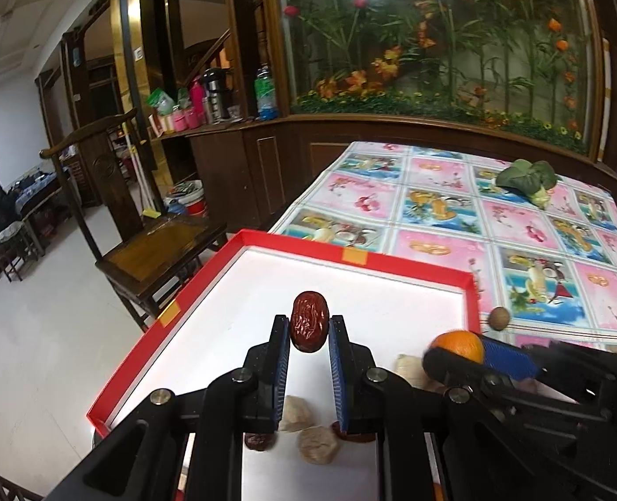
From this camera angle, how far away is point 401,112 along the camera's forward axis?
1.178 m

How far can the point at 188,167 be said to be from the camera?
6.317ft

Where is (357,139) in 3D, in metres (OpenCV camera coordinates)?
(0.247, -0.558, 1.272)

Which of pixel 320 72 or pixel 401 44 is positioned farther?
pixel 320 72

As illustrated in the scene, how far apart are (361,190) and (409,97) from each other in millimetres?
1051

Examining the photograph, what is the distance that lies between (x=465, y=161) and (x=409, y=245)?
0.360m

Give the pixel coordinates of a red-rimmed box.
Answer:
[356,259]

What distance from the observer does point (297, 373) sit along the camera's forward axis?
0.192m

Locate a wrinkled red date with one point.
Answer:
[308,321]

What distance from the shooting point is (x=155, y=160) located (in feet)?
5.847

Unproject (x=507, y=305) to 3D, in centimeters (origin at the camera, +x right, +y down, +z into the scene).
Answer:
(21.2, 5.8, 22.8)

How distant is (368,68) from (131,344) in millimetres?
1807

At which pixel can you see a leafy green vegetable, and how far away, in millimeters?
(527, 179), 383 millimeters

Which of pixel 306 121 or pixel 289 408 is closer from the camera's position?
pixel 289 408

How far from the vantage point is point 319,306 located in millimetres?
119

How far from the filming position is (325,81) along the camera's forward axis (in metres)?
1.241

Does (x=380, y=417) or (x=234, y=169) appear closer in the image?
(x=380, y=417)

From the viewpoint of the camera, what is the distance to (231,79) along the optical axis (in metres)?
1.506

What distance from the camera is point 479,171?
49.3 centimetres

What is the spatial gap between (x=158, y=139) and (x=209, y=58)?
0.686 metres

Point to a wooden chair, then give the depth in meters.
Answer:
[154,245], 0.879 meters
